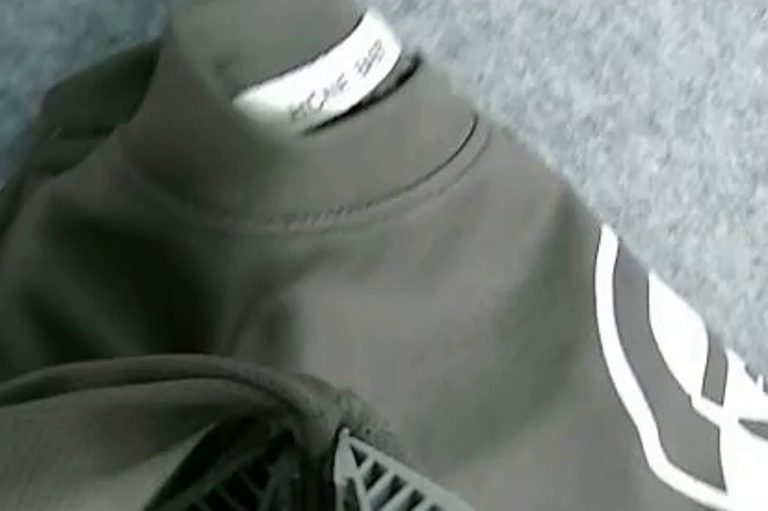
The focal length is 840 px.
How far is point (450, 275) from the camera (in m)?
0.18
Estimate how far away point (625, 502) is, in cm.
19.5
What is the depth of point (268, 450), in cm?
12.6
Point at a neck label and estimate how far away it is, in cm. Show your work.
Pixel: (315, 71)
Edge pixels: (312, 61), (344, 113)
Size in pixels = √((344 − 312)² + (113 − 61)²) = 61 px
True size ≈ 1.1 cm
Distance = focal length × true size / size in pixels = 840 × 1.1 / 61 = 15.1 cm
